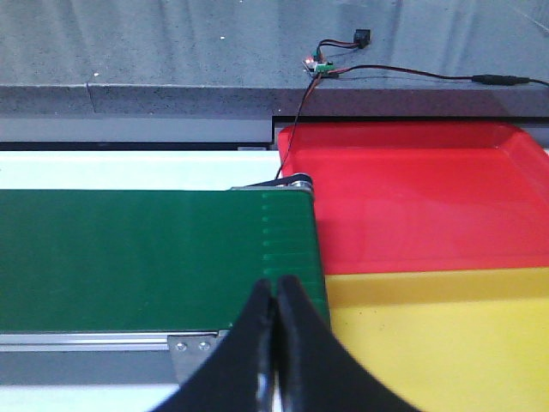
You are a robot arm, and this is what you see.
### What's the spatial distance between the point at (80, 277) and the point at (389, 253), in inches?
approx. 11.2 inches

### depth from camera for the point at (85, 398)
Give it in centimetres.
approx. 31.8 centimetres

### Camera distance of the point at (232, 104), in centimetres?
approx. 51.0 centimetres

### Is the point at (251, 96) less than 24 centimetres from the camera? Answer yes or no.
no

